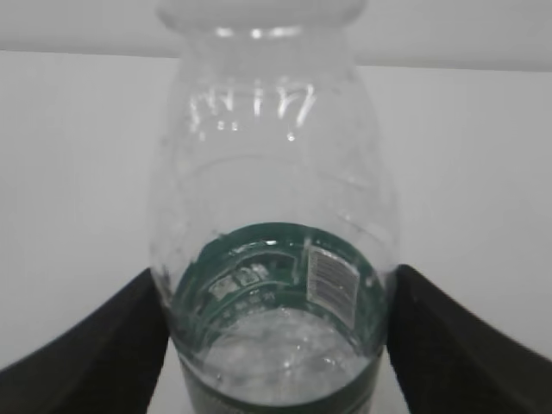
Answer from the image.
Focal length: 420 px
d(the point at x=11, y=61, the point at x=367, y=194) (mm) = 432
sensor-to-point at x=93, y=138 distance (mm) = 340
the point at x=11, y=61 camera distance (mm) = 474
